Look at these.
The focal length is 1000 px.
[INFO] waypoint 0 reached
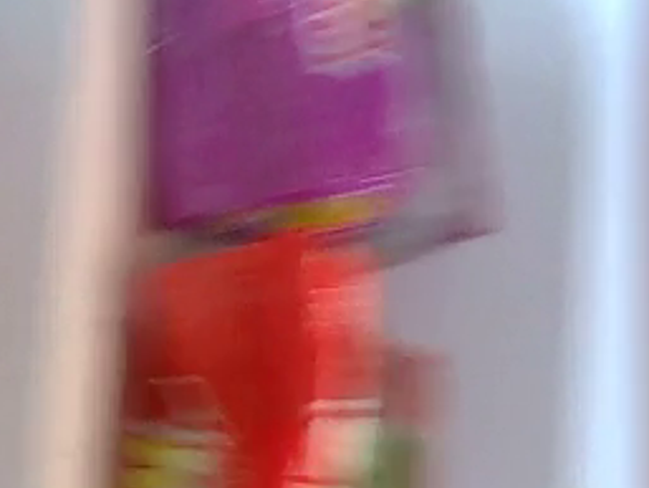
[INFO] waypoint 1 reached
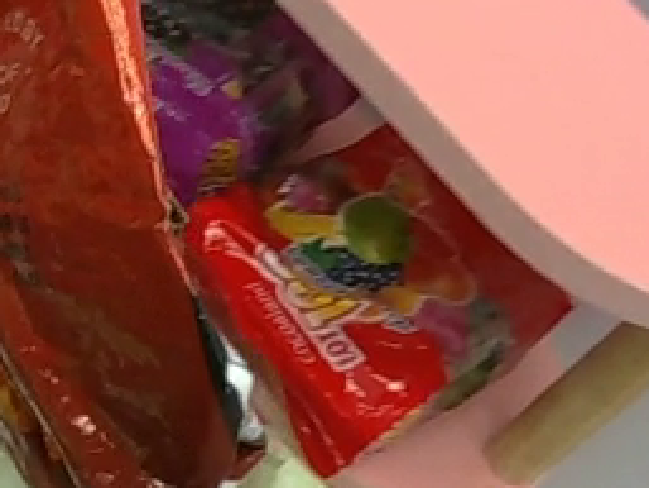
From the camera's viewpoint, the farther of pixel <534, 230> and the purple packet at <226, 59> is the purple packet at <226, 59>.
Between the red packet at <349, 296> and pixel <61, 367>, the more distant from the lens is the red packet at <349, 296>.
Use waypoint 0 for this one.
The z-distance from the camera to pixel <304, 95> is 24.1 centimetres.
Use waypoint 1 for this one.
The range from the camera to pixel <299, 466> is 40.0 centimetres.
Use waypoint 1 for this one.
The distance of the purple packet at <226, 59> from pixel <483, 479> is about 23.5 centimetres.
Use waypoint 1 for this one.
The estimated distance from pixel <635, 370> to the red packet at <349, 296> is 12.3 centimetres.
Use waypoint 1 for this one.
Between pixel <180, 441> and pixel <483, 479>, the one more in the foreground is pixel <180, 441>.
